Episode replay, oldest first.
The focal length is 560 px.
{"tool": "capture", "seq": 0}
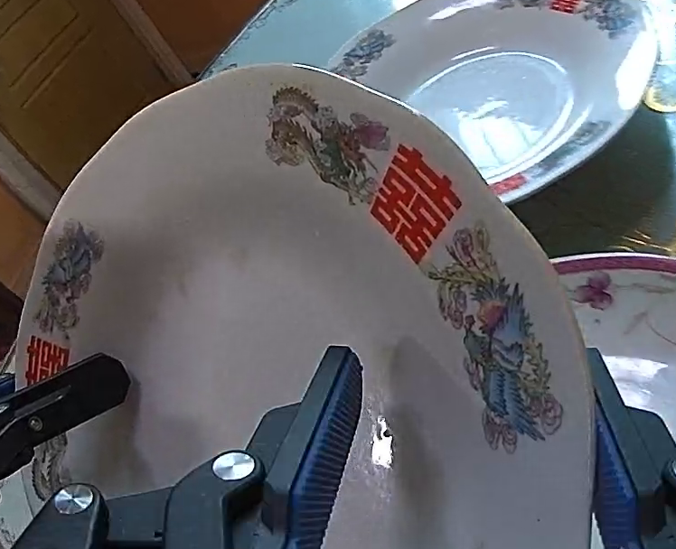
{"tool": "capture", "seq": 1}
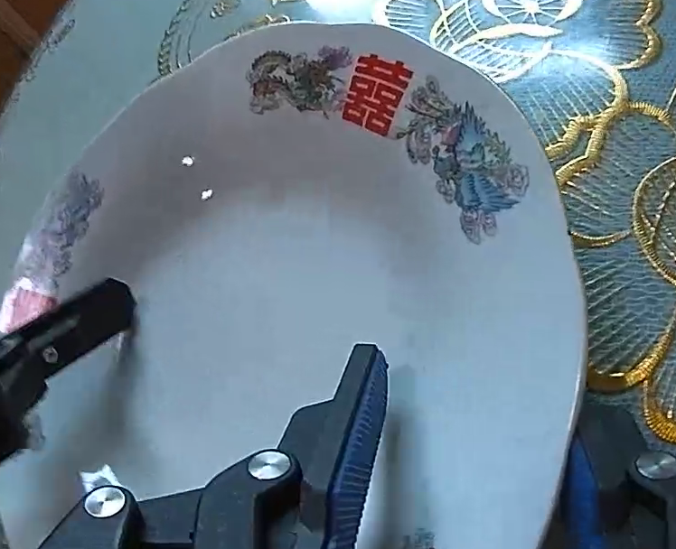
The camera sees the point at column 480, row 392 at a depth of 108 mm.
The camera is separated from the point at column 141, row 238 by 196 mm.
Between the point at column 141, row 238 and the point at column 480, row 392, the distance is 138 mm.
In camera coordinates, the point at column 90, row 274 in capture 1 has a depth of 194 mm.
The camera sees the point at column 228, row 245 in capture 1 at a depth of 183 mm.
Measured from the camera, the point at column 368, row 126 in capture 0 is 128 mm away.
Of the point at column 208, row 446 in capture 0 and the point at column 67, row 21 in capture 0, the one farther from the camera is the point at column 67, row 21 in capture 0.
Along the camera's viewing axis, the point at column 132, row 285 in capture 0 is 188 mm out.
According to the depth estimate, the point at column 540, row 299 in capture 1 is 103 mm from the camera.
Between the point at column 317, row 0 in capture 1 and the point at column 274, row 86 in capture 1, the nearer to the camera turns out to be the point at column 274, row 86 in capture 1.
